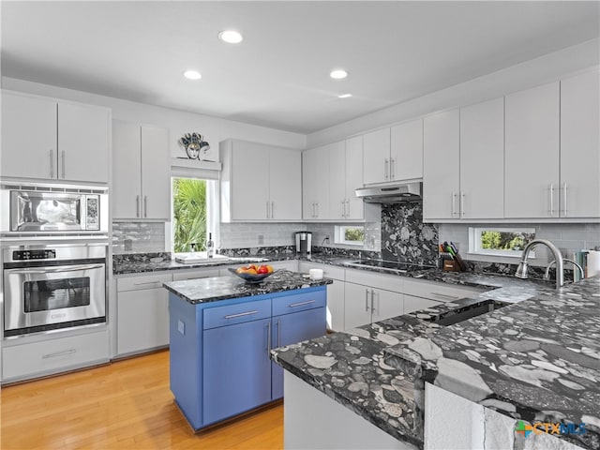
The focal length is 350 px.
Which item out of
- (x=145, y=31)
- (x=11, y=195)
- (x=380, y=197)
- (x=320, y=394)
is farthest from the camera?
(x=380, y=197)

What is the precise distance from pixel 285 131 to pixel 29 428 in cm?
424

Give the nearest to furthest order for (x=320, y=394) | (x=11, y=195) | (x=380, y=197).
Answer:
(x=320, y=394), (x=11, y=195), (x=380, y=197)

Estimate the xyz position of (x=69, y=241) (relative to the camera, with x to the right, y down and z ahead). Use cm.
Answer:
(-204, 15, 309)

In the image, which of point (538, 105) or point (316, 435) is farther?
point (538, 105)

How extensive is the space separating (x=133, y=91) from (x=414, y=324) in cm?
345

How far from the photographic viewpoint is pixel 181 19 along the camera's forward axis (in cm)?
226

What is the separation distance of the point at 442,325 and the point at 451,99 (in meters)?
2.60

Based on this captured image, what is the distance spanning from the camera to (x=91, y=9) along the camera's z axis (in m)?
2.16

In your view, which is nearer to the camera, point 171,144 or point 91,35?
point 91,35

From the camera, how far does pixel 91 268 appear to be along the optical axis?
3.16 m

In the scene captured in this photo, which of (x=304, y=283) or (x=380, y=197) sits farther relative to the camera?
(x=380, y=197)

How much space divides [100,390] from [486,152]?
3.70m

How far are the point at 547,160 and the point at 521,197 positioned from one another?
308 millimetres

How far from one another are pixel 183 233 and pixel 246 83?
2026mm

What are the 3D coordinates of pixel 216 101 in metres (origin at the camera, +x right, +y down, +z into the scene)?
(-0.93, -1.36, 3.85)

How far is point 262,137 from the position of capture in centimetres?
495

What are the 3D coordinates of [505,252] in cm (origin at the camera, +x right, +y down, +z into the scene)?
(188, 25, 318)

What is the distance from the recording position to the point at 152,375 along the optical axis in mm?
3051

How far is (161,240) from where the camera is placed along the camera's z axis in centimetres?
409

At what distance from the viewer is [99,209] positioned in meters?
3.24

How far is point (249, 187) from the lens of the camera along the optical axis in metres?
4.47

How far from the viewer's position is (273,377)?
246 cm
